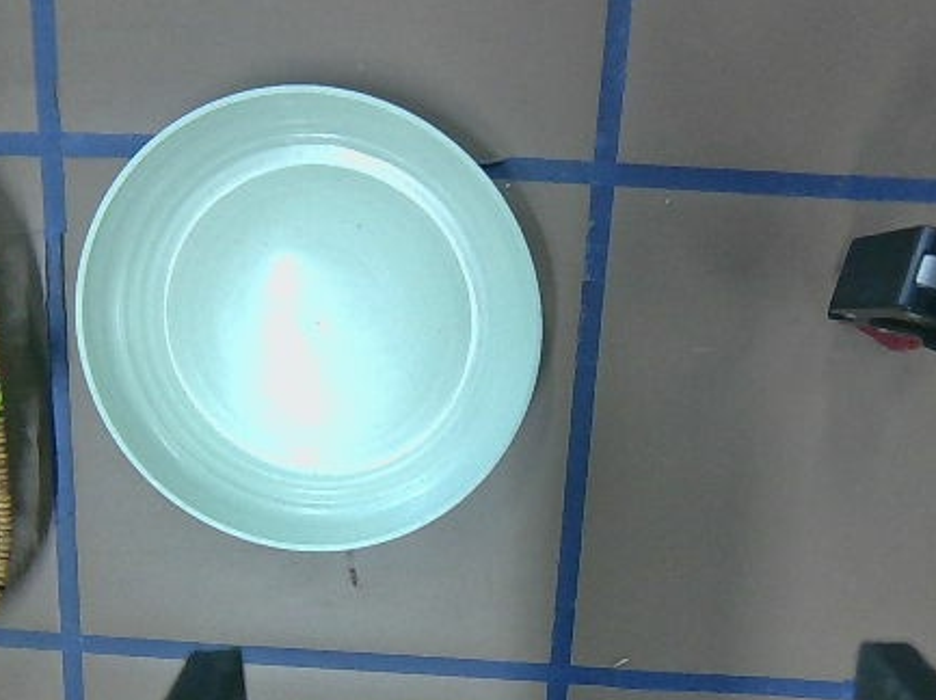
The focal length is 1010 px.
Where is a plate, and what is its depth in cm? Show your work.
Pixel: (308, 294)
Edges: (76, 318), (539, 318)
Span in the image = 539 - 76 = 463 px
Physical span ≈ 19.6 cm
Depth = focal length * physical span / span in the image = 1010 * 19.6 / 463 = 42.8 cm
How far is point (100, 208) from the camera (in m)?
0.412
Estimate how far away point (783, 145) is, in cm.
42.8
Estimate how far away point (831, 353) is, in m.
0.449
